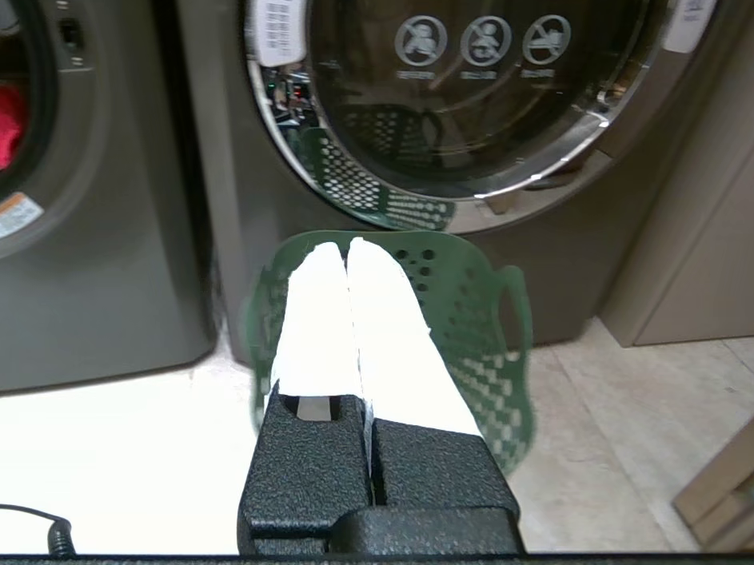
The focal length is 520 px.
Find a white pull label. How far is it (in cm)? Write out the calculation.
Pixel: (288, 14)
Edge pixels: (253, 28), (304, 28)
Apparent size = 304 - 253 = 51 px
True size ≈ 5.3 cm
Distance from the camera = focal length * true size / apparent size = 520 * 5.3 / 51 = 54.0 cm
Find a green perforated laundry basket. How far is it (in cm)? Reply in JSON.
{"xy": [462, 288], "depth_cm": 72.5}
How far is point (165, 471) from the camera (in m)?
0.78
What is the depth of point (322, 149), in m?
0.64
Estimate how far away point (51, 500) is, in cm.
74.7
